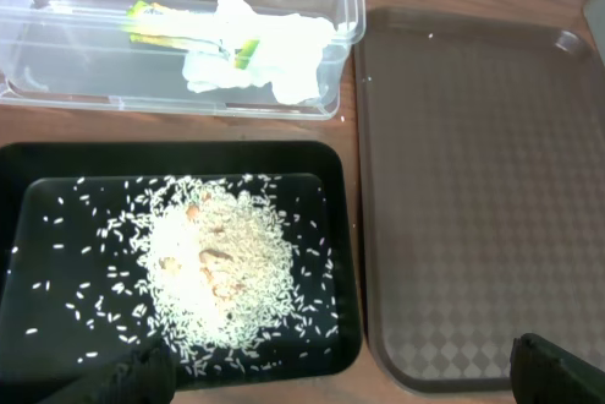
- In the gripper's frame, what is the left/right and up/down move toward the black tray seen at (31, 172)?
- left by 250 millimeters and down by 36 millimeters
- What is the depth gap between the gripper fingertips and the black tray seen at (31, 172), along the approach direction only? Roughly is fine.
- about 231 millimeters
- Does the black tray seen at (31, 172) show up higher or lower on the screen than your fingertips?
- higher
